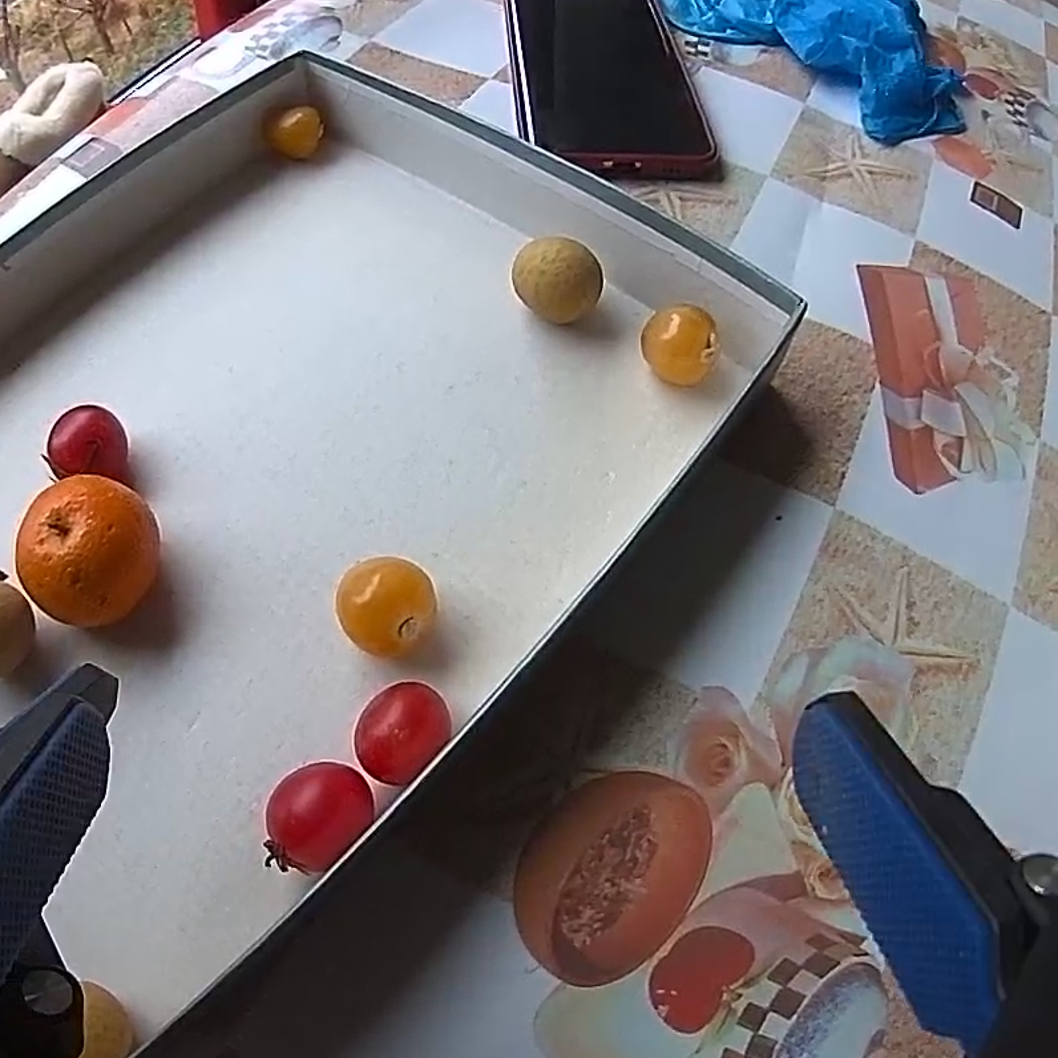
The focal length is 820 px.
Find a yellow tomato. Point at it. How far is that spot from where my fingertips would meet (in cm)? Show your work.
Where the fingertips would meet: at (455, 694), depth ≈ 12.9 cm
Yellow tomato: at (384, 606), depth ≈ 17.9 cm
Ahead = object depth − fingertip depth = 17.9 − 12.9 = 5.0 cm
Right of the fingertips ≈ -1.5 cm
Down from the fingertips ≈ -0.6 cm
Total distance = √(ahead² + right² + down²) = √(5.0² + (-1.5)² + (-0.6)²) = 5.3 cm
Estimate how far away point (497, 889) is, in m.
0.166
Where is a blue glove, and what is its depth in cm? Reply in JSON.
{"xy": [827, 27], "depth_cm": 30.6}
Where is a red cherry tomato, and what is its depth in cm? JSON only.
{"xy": [89, 444], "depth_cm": 20.2}
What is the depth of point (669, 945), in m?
0.157
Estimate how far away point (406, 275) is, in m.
0.256
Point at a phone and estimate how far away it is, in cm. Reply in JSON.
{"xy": [608, 73], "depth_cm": 30.6}
